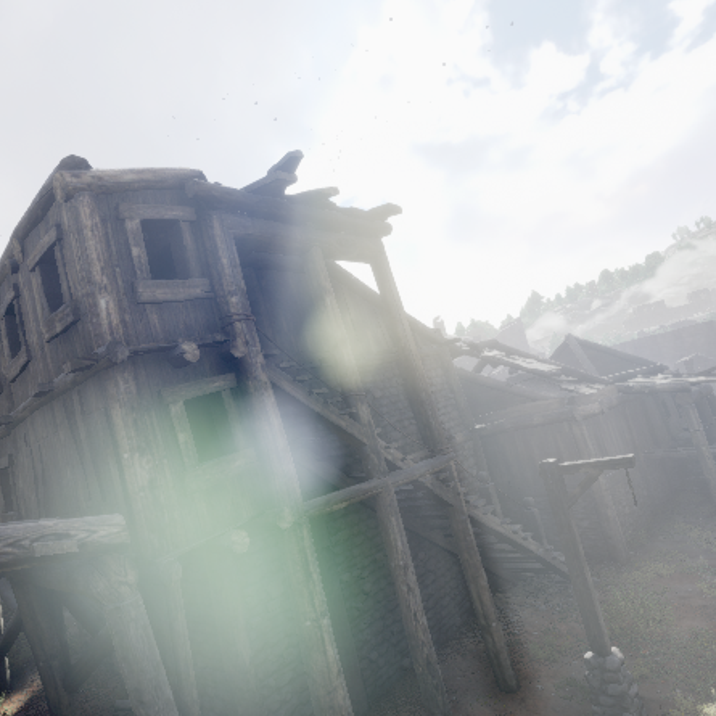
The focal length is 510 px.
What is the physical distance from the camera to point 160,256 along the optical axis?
9.57 meters

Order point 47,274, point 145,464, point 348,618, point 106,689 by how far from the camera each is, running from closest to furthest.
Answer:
point 145,464 → point 47,274 → point 348,618 → point 106,689

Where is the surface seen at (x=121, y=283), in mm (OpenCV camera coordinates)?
(-3407, -1059, 7210)

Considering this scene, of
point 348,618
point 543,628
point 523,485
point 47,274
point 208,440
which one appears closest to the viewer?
point 47,274

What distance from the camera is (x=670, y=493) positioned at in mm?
22357

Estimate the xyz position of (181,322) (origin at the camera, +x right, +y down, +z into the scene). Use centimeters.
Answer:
(-274, -54, 776)

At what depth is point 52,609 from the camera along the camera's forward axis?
8948mm

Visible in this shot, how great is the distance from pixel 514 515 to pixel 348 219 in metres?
13.2

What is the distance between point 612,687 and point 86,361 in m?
10.2

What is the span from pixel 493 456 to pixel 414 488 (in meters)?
8.71

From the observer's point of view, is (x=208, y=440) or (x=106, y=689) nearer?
(x=208, y=440)

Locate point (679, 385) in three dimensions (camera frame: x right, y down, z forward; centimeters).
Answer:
(1193, 107, 2024)

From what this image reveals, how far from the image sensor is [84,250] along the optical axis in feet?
22.8

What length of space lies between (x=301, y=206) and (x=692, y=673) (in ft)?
38.9

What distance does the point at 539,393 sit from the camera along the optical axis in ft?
61.2

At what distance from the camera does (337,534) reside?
11.3 meters

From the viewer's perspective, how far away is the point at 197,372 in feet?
25.2

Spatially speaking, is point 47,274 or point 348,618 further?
point 348,618

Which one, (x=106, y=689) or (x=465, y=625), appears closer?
(x=106, y=689)

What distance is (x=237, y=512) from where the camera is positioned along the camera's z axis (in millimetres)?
7401

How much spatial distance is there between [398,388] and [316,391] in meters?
6.05

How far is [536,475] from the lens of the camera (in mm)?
18505

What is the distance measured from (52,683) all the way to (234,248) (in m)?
8.11
